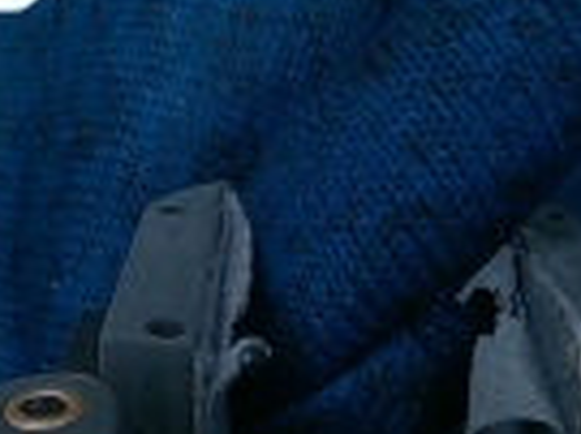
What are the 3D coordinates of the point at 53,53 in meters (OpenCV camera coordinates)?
(-0.035, -0.024, 0.138)

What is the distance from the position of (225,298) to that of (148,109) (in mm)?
41

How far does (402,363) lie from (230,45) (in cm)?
5.1

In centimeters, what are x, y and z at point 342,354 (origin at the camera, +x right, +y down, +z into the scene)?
(0.5, 1.4, 9.2)

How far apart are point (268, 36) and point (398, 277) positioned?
1.75 inches

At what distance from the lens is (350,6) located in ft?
0.40

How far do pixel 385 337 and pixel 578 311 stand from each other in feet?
0.07

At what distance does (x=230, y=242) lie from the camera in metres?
0.10

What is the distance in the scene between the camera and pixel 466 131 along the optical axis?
88 mm

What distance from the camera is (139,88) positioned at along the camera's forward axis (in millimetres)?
124

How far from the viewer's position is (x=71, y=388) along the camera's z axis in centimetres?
7.2

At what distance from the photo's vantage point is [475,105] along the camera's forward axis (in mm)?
88

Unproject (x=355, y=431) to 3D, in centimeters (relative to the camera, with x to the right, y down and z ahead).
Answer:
(0.6, 2.1, 9.2)

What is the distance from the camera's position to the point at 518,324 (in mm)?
91

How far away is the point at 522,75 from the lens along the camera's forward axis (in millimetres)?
88

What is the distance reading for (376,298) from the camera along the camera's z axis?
0.296 feet
